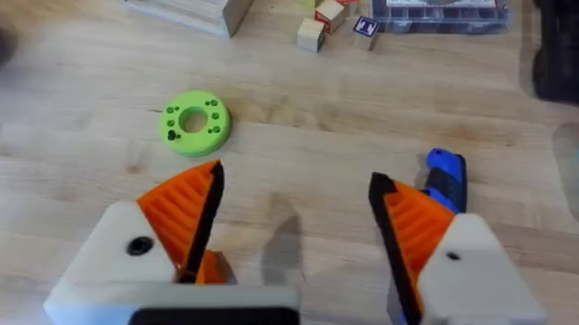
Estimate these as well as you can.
Please give distance of point <75, 72> from point <450, 115>. -> In the real scene, point <75, 72> and point <450, 115> are separated by 523 millimetres, point to point.
Estimate the camera's range to point <540, 47>. -> The estimated depth of point <540, 47> from the camera is 472 millimetres.
Looking at this photo, what's the depth of point <46, 40>? -> Along the camera's viewing axis, point <46, 40> is 508 millimetres out.
